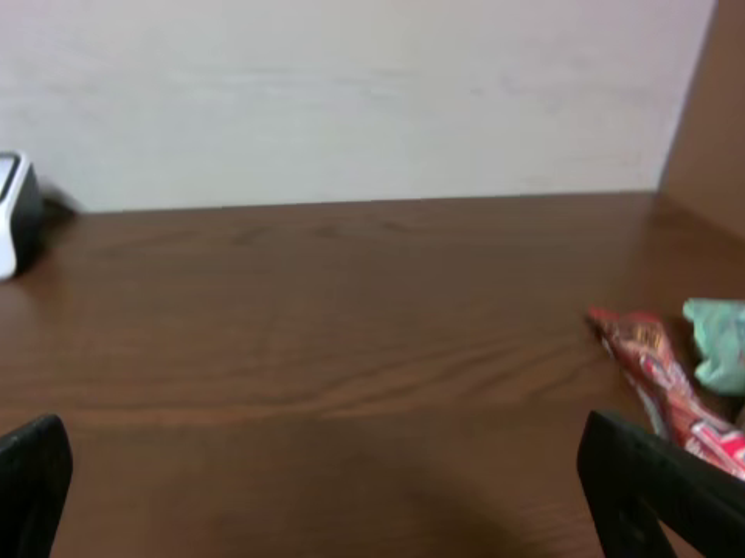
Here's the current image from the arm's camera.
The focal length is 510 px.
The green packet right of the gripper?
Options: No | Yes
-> Yes
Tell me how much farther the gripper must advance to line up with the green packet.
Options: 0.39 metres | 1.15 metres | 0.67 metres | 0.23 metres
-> 0.23 metres
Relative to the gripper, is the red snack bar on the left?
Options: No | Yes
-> No
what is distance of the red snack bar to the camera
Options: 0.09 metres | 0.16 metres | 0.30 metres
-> 0.30 metres
